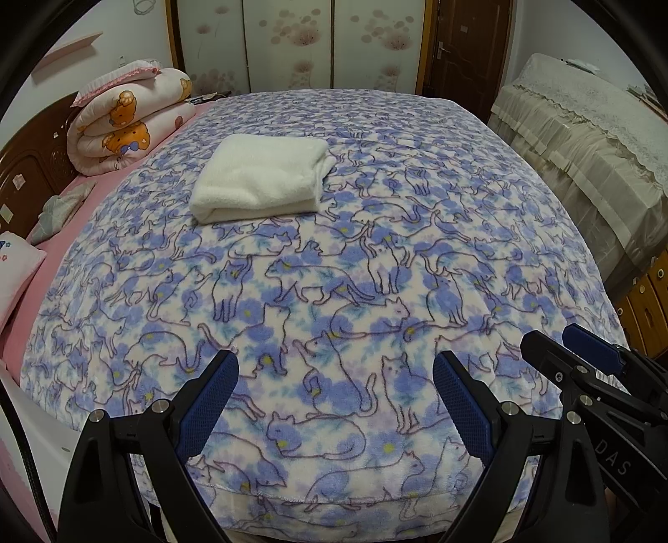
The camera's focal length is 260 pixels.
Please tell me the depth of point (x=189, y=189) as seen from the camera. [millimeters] 557 mm
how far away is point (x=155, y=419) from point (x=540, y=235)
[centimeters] 68.5 cm
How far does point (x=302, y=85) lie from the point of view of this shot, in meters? 1.656 m
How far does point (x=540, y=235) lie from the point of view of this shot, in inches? 17.6 in
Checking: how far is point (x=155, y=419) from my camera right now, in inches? 2.5 in
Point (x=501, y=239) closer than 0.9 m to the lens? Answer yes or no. yes
